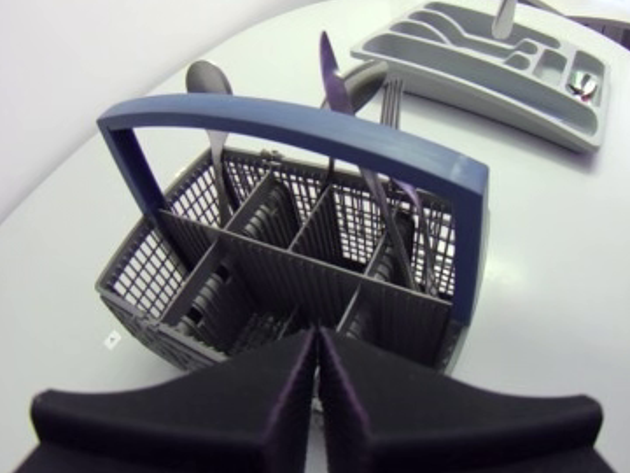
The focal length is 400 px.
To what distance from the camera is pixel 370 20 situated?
2.394 ft

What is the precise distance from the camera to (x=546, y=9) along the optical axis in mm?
773

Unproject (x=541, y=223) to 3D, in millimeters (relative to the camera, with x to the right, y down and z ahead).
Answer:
(229, -13, 355)

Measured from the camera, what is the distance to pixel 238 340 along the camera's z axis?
0.964 ft

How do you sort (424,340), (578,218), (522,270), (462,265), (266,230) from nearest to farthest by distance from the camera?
1. (462,265)
2. (424,340)
3. (266,230)
4. (522,270)
5. (578,218)

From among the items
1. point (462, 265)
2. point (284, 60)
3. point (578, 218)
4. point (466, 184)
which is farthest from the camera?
point (284, 60)

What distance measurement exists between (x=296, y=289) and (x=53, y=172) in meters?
0.567

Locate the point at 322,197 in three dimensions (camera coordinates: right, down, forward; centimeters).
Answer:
(0.5, -2.6, 26.6)

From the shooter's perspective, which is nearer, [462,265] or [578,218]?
[462,265]

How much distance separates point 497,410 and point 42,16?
71.0 centimetres

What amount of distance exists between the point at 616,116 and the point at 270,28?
0.686 metres

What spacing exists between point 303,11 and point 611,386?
0.904 m

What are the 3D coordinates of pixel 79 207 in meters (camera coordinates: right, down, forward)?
(-0.329, -0.040, 0.485)

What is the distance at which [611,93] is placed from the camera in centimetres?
48.3

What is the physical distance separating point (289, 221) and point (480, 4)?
792 millimetres

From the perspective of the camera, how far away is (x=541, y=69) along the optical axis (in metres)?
0.507

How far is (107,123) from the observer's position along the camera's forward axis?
0.196m

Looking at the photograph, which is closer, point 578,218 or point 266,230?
point 266,230

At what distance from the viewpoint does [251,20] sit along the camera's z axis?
82.2 cm

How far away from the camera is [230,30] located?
78.9 centimetres

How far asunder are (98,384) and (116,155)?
227 millimetres

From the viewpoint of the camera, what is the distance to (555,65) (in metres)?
0.507

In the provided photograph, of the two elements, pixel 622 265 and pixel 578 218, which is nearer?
pixel 622 265
